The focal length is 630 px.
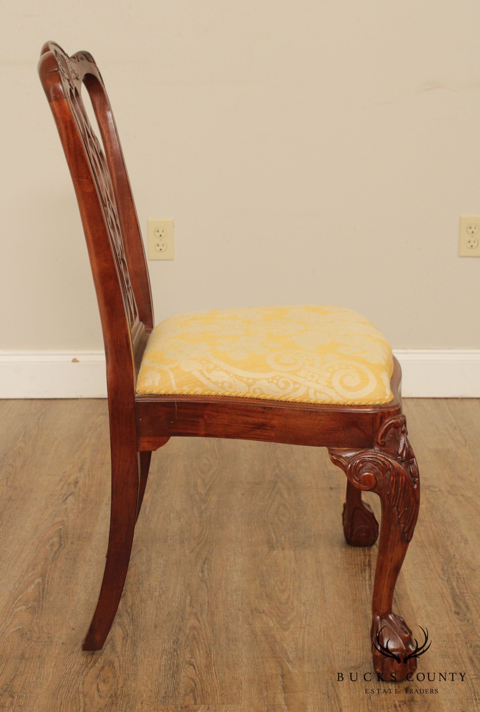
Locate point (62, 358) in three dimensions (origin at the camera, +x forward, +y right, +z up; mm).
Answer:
(1888, -527, -9)

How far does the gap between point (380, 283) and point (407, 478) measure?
3.56 ft

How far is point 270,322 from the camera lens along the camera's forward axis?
1019mm

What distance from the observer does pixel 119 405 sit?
0.86 metres

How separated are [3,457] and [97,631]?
2.35 ft

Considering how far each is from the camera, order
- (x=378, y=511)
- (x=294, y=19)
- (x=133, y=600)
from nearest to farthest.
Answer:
(x=133, y=600)
(x=378, y=511)
(x=294, y=19)

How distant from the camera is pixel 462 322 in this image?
1876 millimetres

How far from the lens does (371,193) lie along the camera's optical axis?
1.77m

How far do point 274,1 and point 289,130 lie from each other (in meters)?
0.32

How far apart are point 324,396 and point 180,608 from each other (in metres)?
0.45

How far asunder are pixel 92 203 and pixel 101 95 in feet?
1.21

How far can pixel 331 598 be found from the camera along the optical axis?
104cm

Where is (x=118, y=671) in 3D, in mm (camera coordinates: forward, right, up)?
(897, -173, -445)

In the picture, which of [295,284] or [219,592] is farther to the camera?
[295,284]

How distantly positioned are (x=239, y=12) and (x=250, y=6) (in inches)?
1.2

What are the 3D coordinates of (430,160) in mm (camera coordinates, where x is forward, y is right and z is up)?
(1752, 526, 541)

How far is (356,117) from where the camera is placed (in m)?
1.72

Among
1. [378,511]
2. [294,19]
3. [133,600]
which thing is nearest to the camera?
[133,600]

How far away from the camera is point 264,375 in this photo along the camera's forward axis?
0.84m

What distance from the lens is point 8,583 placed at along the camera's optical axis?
1.08 metres

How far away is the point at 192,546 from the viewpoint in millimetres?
1184

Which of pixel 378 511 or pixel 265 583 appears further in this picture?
pixel 378 511
